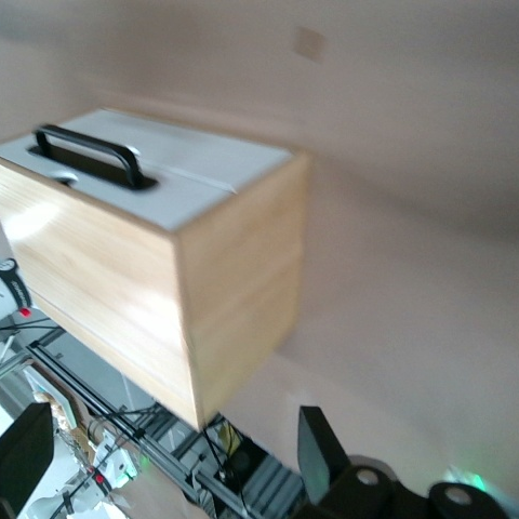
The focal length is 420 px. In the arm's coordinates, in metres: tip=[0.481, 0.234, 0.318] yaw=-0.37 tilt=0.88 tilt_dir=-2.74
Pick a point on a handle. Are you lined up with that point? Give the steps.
Handle: pixel (47, 130)
Spot straight below the gripper: (432, 149)
Gap right in the picture ≈ -0.342 m
Gap up in the picture ≈ -0.021 m (as if seen from straight overhead; perspective puts the point's pixel above the landing spot)
Picture right, in the arm's axes = (cos(yaw), sin(yaw)) = (cos(-0.37), sin(-0.37)) = (0.932, -0.362)
Picture up, in the arm's axes = (-sin(yaw), cos(yaw)) = (0.362, 0.932)
Move = gap right × picture right + gap up × picture up = -0.342 × (0.932, -0.362) + (-0.021) × (0.362, 0.932) = (-0.326, 0.104) m
Target = tip + move = (0.481, 0.234) + (-0.326, 0.104) = (0.155, 0.338) m
Distance to move = √((-0.326)² + 0.104²) = 0.342 m
Lined up (within 0.02 m)? 0.342 ≥ 0.02, so no
